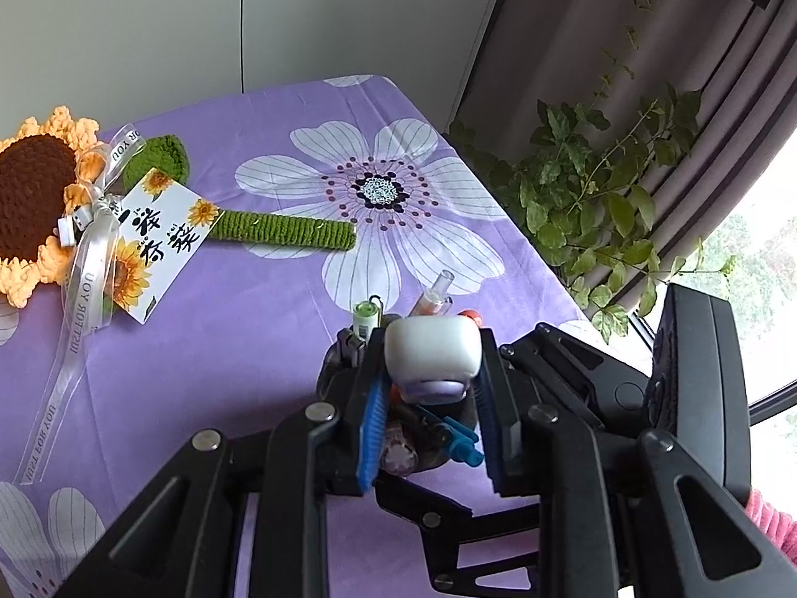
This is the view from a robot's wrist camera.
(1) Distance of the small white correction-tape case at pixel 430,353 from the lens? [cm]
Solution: approx. 9.4 centimeters
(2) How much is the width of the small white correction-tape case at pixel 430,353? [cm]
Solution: approx. 2.5 centimeters
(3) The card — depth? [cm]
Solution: approx. 23.6 centimeters
